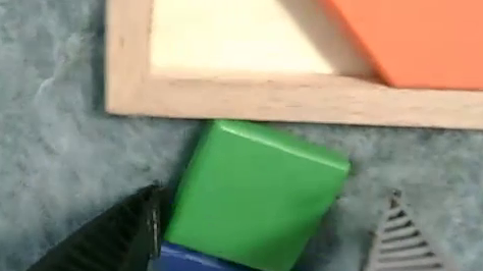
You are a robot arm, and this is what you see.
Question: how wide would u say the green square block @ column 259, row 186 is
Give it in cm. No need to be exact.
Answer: About 4 cm.

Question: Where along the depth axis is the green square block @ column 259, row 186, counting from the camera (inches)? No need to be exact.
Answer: About 4 in.

